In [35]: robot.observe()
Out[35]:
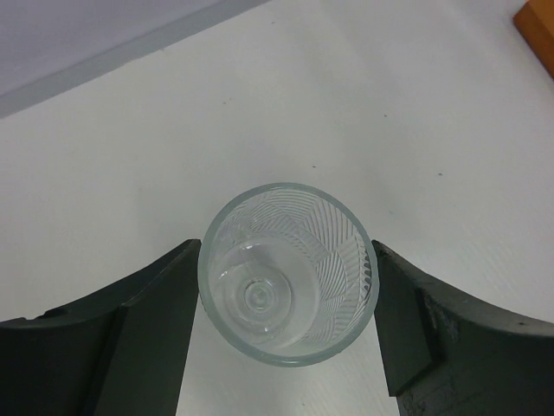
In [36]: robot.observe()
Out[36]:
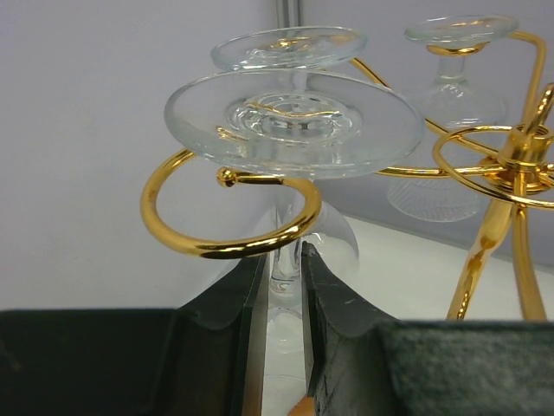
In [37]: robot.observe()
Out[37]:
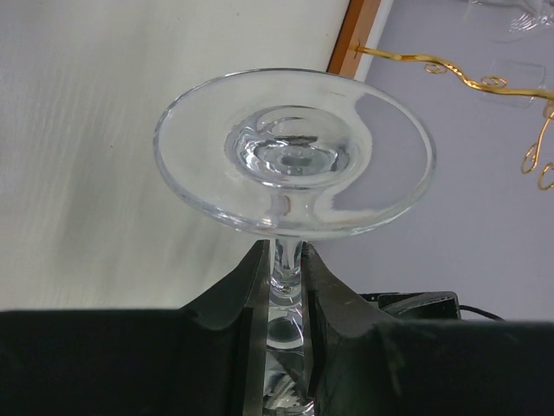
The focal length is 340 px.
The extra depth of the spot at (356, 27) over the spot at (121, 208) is 0.295 meters.
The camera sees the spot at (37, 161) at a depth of 0.147 meters.
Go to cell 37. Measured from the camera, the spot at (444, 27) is 0.828 meters away.
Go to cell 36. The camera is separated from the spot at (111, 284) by 0.369 meters.
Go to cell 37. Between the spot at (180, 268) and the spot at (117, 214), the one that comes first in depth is the spot at (117, 214).
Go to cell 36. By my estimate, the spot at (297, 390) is 0.365 meters from the camera.
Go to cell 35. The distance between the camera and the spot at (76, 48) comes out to 0.276 meters.
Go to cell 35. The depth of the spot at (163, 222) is 0.244 meters.
